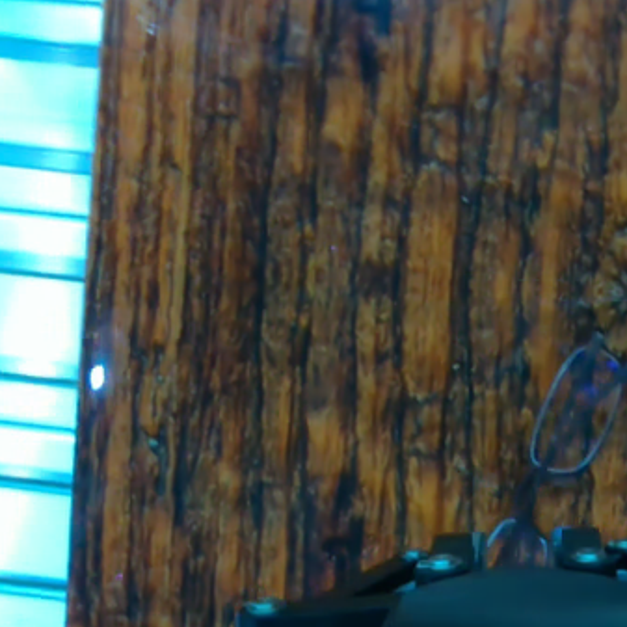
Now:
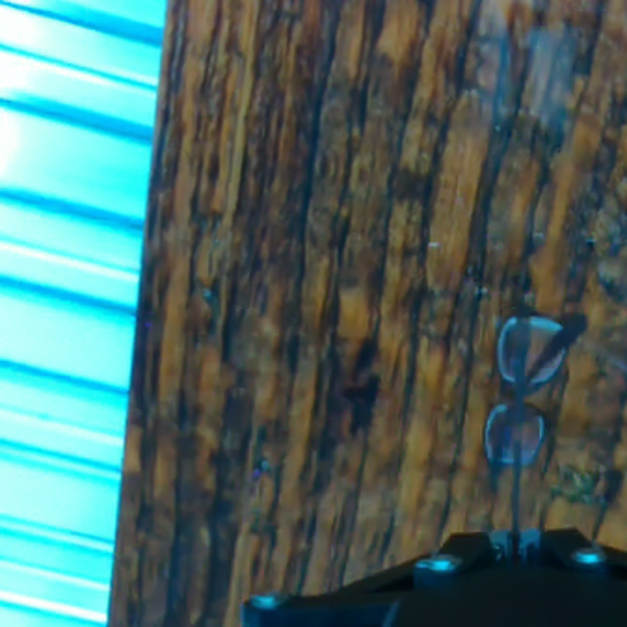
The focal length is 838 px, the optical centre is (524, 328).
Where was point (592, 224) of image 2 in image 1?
[590, 290]
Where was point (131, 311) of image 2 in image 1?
[66, 484]
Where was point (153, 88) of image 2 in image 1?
[85, 217]
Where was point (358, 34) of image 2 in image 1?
[300, 124]
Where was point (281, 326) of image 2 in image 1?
[241, 470]
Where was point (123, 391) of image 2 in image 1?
[61, 584]
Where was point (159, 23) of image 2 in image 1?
[88, 148]
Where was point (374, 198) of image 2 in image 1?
[336, 299]
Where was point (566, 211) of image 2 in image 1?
[557, 280]
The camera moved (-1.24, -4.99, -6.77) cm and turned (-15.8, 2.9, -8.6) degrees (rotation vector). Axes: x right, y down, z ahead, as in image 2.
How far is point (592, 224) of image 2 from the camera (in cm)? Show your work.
In image 1: (590, 290)
Lens distortion: small
With the camera's turn undone = (590, 290) rotated by (15.8, -2.9, 8.6) degrees = (573, 58)
Parallax in y = 58 - 224 = -166 px
Pixels from centre = 58 - 328 = -270 px
Depth = (focal length × move down - pixels from centre × move ahead) / parallax = (838 × (-4.99) - (-270) × (-6.77)) / (-166) = (-4181.62 - 1827.9) / (-166) = -6009.52 / (-166) = 36.2 cm
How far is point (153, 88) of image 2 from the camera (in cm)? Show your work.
In image 1: (85, 217)
Lens distortion: small
With the camera's turn undone = (85, 217) rotated by (15.8, -2.9, 8.6) degrees = (28, -119)
Parallax in y = -119 - 88 = -207 px
Pixels from centre = -119 - 328 = -447 px
Depth = (focal length × move down - pixels from centre × move ahead) / parallax = (838 × (-4.99) - (-447) × (-6.77)) / (-207) = (-4181.62 - 3026.19) / (-207) = -7207.81 / (-207) = 34.8 cm
